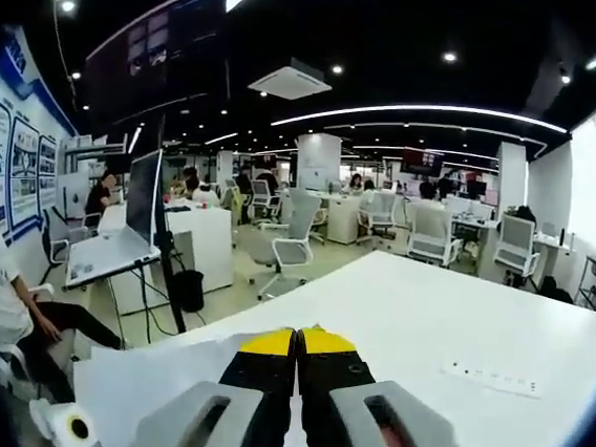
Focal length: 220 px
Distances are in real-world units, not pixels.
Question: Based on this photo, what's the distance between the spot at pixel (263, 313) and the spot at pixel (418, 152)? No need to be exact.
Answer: 2.8 m.

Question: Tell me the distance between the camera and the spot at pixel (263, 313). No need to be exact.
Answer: 0.5 m.

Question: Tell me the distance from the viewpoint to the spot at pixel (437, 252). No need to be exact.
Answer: 1.9 m.

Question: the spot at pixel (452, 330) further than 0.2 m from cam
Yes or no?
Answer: Yes.

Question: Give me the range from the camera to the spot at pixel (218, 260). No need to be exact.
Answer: 2.0 m.

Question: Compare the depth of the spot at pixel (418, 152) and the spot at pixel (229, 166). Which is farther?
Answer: The spot at pixel (229, 166).

